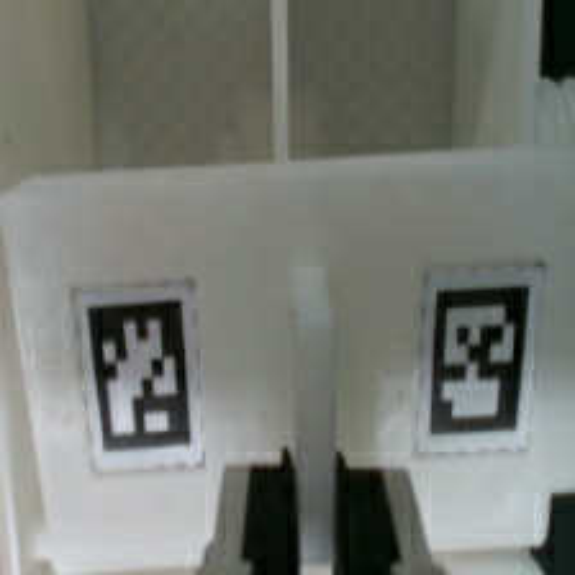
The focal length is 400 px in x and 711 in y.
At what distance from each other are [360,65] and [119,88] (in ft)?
0.274

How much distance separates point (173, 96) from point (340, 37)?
2.31 inches

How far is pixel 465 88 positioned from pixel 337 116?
0.141ft

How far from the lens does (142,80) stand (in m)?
0.140

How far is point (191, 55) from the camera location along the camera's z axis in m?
0.139

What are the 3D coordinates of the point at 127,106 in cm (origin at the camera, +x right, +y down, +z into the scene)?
(-5.7, -3.4, 14.1)

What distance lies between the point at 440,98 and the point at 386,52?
0.070 ft

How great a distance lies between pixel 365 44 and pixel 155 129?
0.245 ft

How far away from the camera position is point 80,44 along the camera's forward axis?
5.34 inches

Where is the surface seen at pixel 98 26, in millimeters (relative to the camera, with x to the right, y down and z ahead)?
(-65, -49, 138)

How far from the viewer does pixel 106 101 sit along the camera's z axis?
141 millimetres

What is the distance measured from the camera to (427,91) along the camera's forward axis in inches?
5.61

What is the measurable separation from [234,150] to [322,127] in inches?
1.23

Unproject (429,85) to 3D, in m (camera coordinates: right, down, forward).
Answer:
(0.048, -0.039, 0.142)

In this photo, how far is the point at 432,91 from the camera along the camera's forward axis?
0.143 meters

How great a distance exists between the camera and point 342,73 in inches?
5.54

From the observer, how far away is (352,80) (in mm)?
141

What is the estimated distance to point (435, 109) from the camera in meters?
0.143
